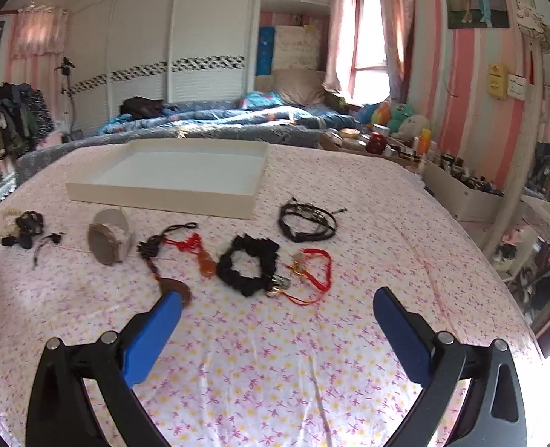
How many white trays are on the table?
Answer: Just one.
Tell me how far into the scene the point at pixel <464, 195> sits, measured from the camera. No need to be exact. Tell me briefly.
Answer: It's about 48 cm away.
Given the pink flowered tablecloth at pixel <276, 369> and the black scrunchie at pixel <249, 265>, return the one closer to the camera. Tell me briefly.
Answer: The closer one is the pink flowered tablecloth.
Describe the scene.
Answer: A gripper reaches over a table covered in a pale cloth with a small pink pattern, where several cords, bands and other small items lie near a shallow white tray. Behind it is a bedroom with a bed, pink striped walls and a bright curtained window.
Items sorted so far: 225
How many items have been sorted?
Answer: So far, 225 items have been sorted.
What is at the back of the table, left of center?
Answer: It is a shallow, rectangular white tray.
